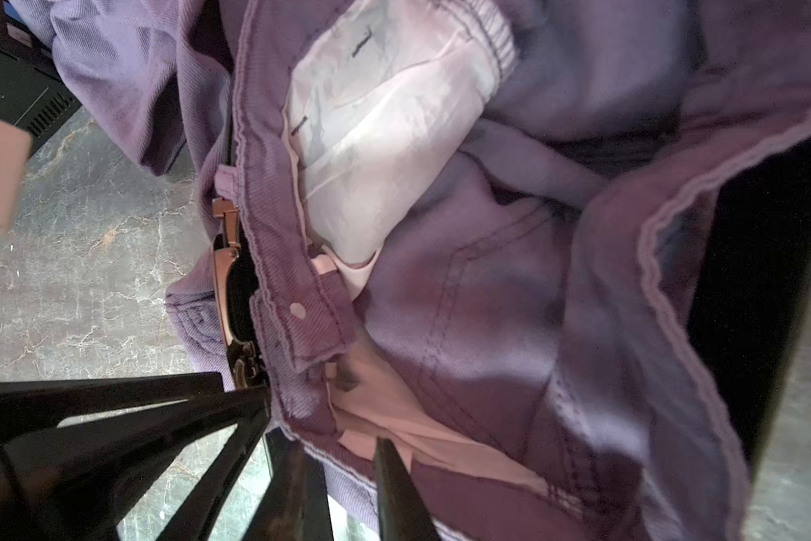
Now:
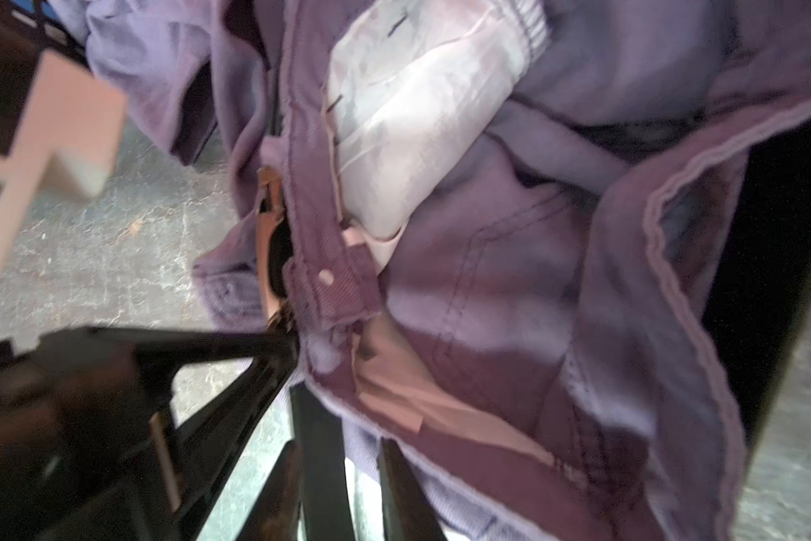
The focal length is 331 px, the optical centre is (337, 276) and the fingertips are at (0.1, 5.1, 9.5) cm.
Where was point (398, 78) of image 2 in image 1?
[367, 100]
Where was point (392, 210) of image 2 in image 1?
[366, 236]
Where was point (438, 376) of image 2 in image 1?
[424, 402]
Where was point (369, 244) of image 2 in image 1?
[342, 270]
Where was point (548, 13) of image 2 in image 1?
[517, 32]
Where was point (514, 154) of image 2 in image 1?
[489, 171]
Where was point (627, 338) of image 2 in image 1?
[614, 356]
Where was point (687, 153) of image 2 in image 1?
[677, 178]
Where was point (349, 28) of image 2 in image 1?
[310, 48]
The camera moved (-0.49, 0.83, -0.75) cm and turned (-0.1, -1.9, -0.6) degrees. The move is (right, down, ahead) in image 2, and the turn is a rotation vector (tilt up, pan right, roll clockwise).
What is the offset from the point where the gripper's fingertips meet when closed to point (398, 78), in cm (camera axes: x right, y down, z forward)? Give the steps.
Same point in image 1: (367, 100)
Lens distortion: small, but non-square pixels can throw off triangulation
Depth by eye ≈ 14.6 cm
Right of the camera ≈ 2.7 cm
Down from the camera ≈ -8.2 cm
Offset = (right, down, depth) - fingertips = (2.7, -8.2, 14.6) - (0.1, 5.1, 9.5) = (2.6, -13.3, 5.1) cm
Would closing now pinch that exact spot? no
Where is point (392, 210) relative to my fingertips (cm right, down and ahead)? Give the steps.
Same point in image 1: (366, 236)
Lens distortion: small, but non-square pixels can throw off triangulation
Depth by eye ≈ 16.5 cm
Right of the camera ≈ 2.7 cm
Down from the camera ≈ -3.1 cm
Offset = (right, down, depth) - fingertips = (2.7, -3.1, 16.5) - (0.1, 5.1, 9.5) = (2.6, -8.2, 7.0) cm
Would closing now pinch that exact spot? no
